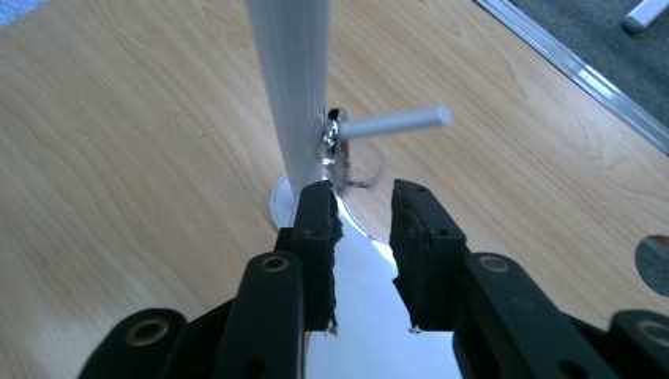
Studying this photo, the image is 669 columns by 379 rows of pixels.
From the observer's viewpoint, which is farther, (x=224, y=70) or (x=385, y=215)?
(x=224, y=70)

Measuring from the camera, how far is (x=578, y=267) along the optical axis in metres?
0.270

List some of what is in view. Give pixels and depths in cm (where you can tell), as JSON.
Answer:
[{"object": "small shiny metal ring", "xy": [340, 146]}, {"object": "short white peg", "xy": [395, 120], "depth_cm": 13.1}, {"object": "post", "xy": [291, 87], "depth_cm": 10.7}]

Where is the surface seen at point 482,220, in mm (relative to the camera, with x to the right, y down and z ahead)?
(120, 25, 278)

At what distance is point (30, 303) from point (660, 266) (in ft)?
1.591

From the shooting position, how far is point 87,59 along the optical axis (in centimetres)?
30.9

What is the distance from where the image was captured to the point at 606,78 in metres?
1.062

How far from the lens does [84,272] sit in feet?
0.848

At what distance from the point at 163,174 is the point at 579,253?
343mm

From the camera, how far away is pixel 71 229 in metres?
0.267

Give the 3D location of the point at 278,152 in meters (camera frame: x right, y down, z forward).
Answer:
(-0.047, -0.031, 0.289)

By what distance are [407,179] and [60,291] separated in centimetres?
28.1

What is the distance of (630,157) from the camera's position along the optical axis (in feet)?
0.977

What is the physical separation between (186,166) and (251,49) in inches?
4.87

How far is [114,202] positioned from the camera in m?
0.274

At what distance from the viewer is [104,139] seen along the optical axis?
28.8 centimetres

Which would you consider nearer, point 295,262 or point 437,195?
point 295,262

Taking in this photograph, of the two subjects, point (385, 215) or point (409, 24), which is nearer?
point (385, 215)
